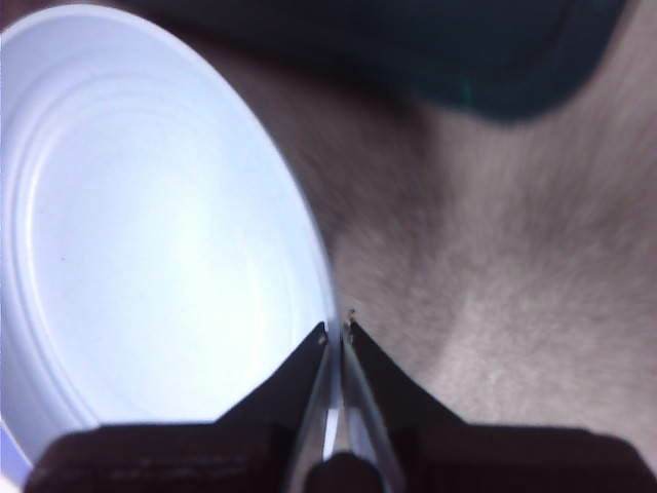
**What's the depth to the blue plate at column 134, row 227? (in cm)**
17.3 cm

**What depth does the camera see the point at column 10, row 129 at? (in cm)**
17.6 cm

**What's the range from the camera to the point at column 384, row 345? (in cm)**
17.3 cm

**Depth to the point at column 222, row 223, please. (in cm)**
15.7 cm

**Give me the depth of the point at column 563, row 376. (in cm)**
14.9 cm

